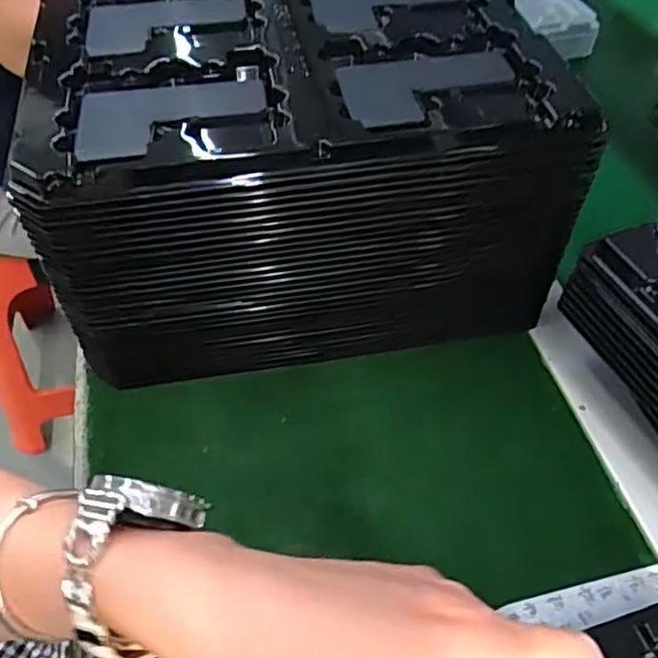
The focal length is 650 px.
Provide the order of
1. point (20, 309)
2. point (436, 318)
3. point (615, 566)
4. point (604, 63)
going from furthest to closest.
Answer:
point (20, 309)
point (604, 63)
point (436, 318)
point (615, 566)

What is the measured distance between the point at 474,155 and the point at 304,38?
0.125 metres

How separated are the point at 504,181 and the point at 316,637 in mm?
244

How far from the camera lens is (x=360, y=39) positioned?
36.6cm

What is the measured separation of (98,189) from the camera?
29.9 centimetres

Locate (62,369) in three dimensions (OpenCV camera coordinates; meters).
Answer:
(-0.632, 0.096, 1.535)

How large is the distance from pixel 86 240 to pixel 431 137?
0.175 meters

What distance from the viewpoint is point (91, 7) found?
0.417 metres

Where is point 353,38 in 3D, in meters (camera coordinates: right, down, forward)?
(0.014, -0.164, 0.365)

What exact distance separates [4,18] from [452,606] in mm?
653

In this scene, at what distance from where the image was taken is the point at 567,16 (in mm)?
675

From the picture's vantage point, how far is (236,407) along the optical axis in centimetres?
40.3

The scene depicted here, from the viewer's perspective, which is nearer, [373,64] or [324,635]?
[324,635]

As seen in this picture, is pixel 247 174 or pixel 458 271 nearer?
pixel 247 174

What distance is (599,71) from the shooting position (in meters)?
0.708

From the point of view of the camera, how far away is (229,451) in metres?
0.386

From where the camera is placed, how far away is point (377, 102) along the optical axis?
33.5cm

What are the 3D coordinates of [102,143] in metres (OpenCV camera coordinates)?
(-0.110, -0.091, 0.316)

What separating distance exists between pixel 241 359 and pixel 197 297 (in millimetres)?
61

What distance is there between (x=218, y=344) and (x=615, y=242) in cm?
23.1

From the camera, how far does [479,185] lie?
33.9 cm

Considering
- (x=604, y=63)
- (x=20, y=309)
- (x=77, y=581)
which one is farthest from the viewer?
(x=20, y=309)

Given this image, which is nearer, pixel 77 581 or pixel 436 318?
pixel 77 581
